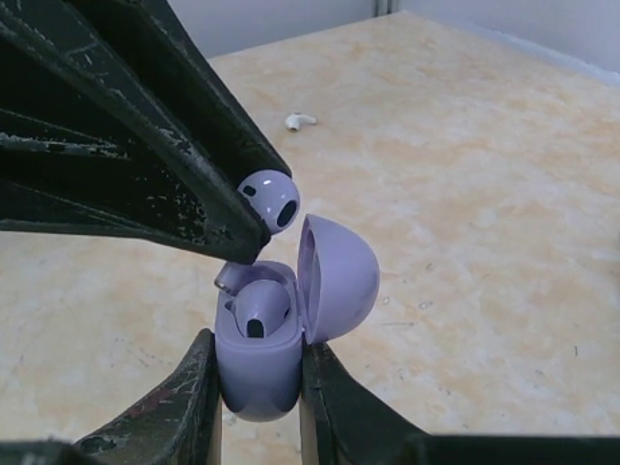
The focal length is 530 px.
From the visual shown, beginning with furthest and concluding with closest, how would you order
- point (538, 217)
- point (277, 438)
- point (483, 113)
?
point (483, 113) → point (538, 217) → point (277, 438)

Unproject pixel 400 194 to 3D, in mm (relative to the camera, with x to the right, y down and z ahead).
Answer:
(74, -31, 445)

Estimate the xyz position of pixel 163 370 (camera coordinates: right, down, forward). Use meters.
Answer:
(-0.087, 0.082, 0.306)

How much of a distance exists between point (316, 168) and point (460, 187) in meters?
0.125

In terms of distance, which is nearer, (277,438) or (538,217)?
(277,438)

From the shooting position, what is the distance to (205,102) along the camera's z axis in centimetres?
11.7

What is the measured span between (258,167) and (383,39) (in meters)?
0.674

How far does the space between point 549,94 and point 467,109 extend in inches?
3.88

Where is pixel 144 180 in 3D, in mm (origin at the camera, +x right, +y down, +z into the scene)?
(-35, -11, 111)

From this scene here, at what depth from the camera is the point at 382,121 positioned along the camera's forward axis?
54.9cm

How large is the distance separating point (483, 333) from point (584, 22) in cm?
48.0

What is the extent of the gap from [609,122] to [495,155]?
0.445ft

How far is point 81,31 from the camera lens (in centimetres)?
9.4

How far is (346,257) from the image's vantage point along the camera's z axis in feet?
0.388

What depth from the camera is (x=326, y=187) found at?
457 millimetres

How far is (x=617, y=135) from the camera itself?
1.690 ft

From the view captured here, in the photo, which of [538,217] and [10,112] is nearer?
[10,112]

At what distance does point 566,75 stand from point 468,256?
14.18 inches

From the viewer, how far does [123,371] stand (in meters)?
0.305

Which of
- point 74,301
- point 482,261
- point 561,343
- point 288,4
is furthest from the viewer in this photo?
point 288,4

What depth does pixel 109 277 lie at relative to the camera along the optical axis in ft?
1.221

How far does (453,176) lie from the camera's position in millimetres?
465

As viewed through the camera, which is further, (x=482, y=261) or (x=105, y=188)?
(x=482, y=261)
